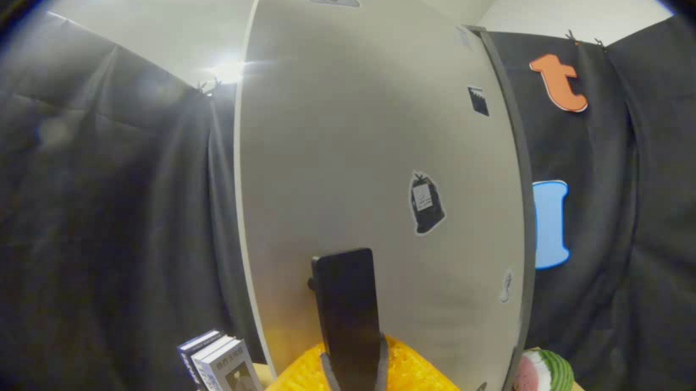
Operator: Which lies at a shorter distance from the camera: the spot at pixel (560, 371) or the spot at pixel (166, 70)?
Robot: The spot at pixel (560, 371).
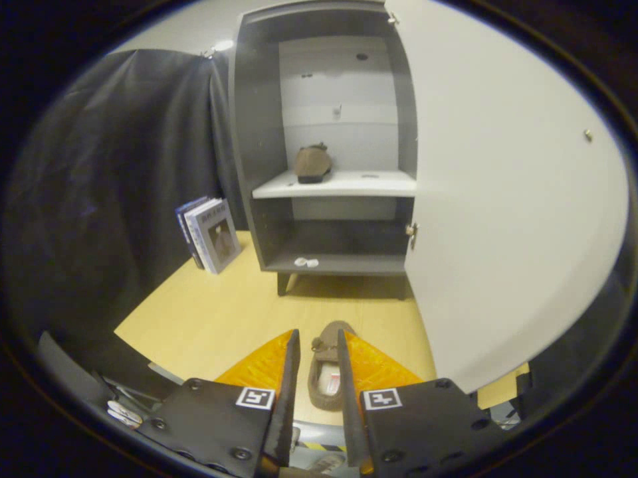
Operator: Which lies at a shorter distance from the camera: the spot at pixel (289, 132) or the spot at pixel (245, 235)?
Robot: The spot at pixel (289, 132).
